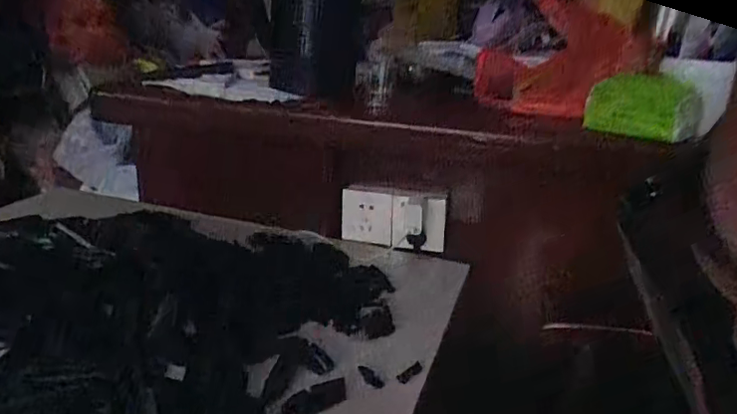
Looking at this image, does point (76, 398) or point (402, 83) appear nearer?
point (76, 398)

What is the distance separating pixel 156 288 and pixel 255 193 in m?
0.407

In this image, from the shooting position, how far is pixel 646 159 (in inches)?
34.86

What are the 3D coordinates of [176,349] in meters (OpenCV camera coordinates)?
(-0.179, 0.134, 0.523)

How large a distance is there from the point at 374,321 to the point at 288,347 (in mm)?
114

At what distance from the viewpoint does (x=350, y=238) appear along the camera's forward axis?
935 millimetres

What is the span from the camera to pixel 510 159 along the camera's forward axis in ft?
2.767

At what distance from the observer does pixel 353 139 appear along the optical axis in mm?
830

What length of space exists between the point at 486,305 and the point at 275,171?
415 millimetres

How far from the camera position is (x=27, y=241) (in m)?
0.609

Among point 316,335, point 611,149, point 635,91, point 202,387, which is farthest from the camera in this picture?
point 611,149

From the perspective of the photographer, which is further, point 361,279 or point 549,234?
point 549,234

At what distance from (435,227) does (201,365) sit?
447 millimetres

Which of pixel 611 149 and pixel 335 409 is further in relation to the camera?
pixel 611 149

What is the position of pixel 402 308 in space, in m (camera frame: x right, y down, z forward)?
(0.044, 0.128, 0.710)

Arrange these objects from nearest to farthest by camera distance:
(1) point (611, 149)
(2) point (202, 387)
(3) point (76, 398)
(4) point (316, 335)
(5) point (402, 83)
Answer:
1. (3) point (76, 398)
2. (2) point (202, 387)
3. (4) point (316, 335)
4. (1) point (611, 149)
5. (5) point (402, 83)

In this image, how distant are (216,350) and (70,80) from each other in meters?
2.093

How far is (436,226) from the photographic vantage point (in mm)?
873

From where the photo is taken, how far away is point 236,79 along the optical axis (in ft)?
3.134

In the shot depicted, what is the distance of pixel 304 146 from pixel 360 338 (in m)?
0.343

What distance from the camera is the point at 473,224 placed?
2.886 ft

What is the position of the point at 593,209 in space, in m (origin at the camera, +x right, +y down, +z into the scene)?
(0.363, 0.004, 0.905)

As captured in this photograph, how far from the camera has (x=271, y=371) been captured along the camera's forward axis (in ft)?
1.850
